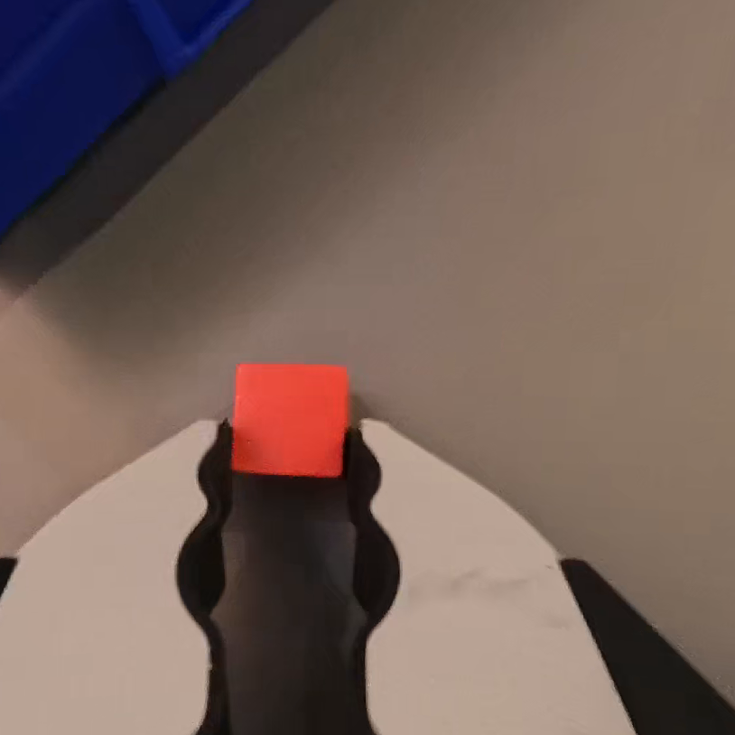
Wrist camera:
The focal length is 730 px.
Operator: Tell me the distance between the camera and the spot at pixel (208, 0).
[A] 13.5cm
[B] 6.4cm
Robot: [A]
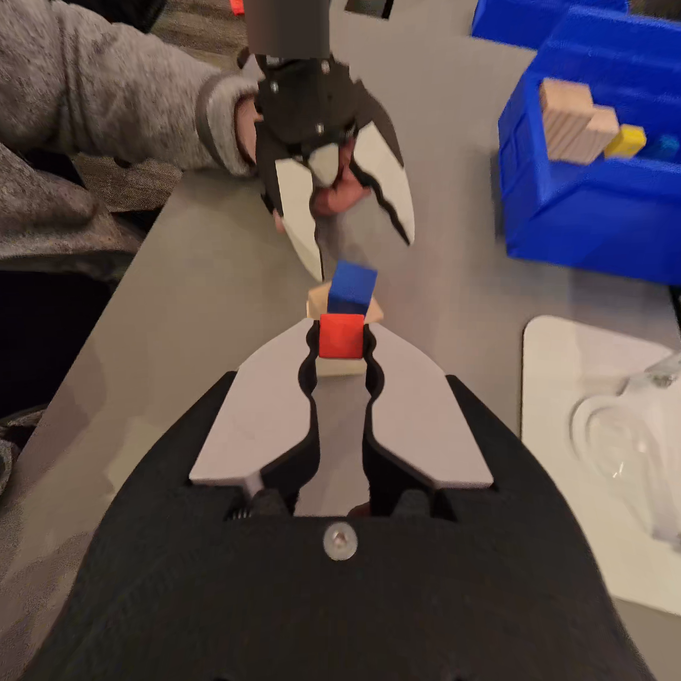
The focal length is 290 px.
Operator: Tell me the distance between the camera and the spot at pixel (548, 482).
[A] 3.0cm
[B] 6.4cm
Robot: [B]
